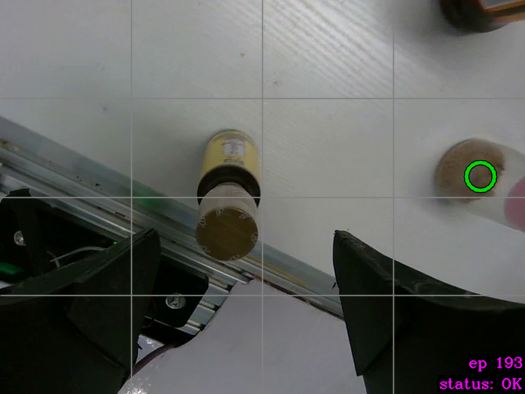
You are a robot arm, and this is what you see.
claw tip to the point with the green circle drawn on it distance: 21.6 cm
